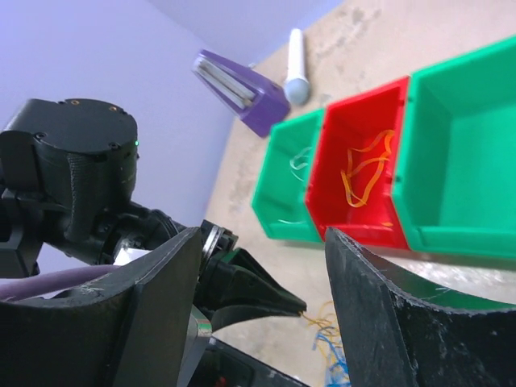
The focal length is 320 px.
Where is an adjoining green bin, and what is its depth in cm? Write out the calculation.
Pixel: (454, 193)
Edge pixels: (454, 59), (454, 252)
Size in pixels = 252 - 59 = 193 px
Actual size ~ 18.1 cm
Depth = focal length * actual size / size in pixels = 320 * 18.1 / 193 = 30.0 cm
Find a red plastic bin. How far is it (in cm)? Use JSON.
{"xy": [357, 120], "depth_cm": 42.1}
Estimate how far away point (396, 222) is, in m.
0.310
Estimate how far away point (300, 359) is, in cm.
41.1
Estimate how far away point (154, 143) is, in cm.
80.1
